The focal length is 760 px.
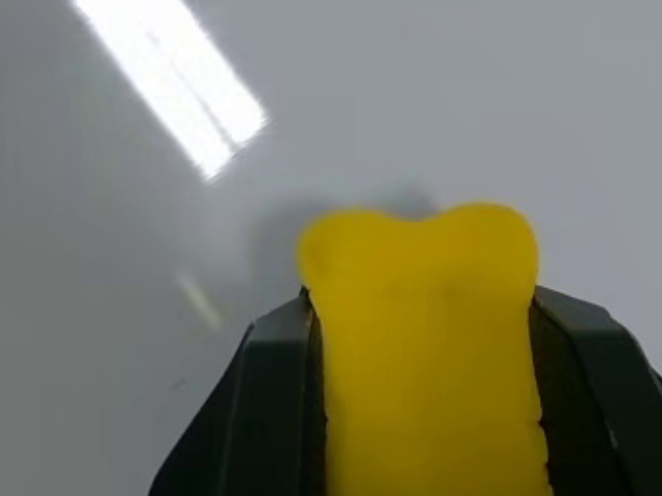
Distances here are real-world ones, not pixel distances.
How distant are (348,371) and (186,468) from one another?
0.96 inches

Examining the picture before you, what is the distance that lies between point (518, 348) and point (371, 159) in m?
0.044

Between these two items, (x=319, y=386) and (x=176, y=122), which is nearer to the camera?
(x=319, y=386)

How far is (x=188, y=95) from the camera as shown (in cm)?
11.8

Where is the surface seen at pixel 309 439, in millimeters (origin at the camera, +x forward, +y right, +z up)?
(72, -2, -18)

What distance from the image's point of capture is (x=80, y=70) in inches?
4.58

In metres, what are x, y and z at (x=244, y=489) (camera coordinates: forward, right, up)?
(0.064, -0.007, -0.020)

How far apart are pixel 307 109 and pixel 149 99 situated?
0.080 feet

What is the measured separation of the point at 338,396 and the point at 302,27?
0.064 m

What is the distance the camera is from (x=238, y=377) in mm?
77

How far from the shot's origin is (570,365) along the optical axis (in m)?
0.077

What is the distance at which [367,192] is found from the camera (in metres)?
0.120

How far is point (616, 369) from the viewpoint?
74 millimetres

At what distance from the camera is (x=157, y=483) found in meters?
0.068

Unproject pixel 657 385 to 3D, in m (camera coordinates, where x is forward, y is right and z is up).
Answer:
(0.073, 0.032, -0.013)

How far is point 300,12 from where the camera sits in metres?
0.122

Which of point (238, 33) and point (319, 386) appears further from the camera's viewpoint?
point (238, 33)

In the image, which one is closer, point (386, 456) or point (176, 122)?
point (386, 456)

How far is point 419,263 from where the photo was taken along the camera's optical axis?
0.094m
